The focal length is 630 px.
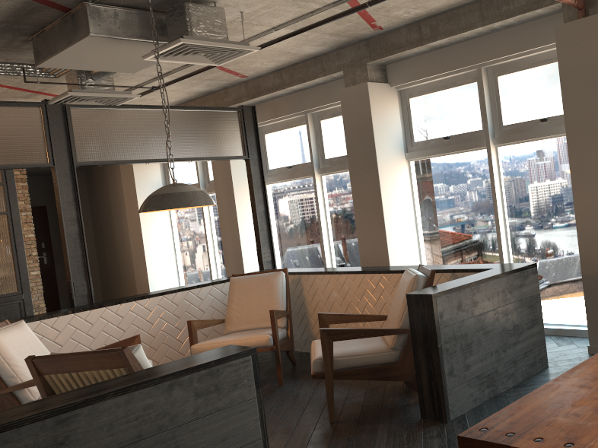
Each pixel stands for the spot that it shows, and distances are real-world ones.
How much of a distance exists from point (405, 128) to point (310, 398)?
3149mm

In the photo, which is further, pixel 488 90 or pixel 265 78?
pixel 265 78

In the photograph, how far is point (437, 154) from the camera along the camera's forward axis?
6534mm

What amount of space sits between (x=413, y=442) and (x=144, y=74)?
5.45 metres

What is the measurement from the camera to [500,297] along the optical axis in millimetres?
4325

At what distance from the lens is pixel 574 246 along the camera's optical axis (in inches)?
210

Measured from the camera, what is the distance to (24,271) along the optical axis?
312 inches

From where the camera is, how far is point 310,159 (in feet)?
27.0

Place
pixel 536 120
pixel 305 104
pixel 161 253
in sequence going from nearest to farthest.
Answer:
pixel 536 120 → pixel 305 104 → pixel 161 253

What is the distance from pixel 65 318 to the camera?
6299 mm

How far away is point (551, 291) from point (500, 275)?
61.8 inches

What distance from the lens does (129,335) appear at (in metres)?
6.57

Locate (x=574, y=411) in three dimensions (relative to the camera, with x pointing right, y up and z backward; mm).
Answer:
(753, -539, -1674)

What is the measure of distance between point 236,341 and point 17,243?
3230mm

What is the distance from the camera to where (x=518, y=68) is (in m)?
5.62

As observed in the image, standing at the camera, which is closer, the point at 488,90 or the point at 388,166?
the point at 488,90

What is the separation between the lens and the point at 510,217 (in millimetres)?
5894

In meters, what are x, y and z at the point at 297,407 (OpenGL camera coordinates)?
(0.01, -1.35, -4.99)

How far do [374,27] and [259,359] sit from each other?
3.48 m

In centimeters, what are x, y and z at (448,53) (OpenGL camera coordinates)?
(140, 168, -609)

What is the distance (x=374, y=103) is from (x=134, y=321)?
9.89 feet

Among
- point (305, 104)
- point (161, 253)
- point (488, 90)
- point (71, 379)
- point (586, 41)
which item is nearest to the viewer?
point (71, 379)
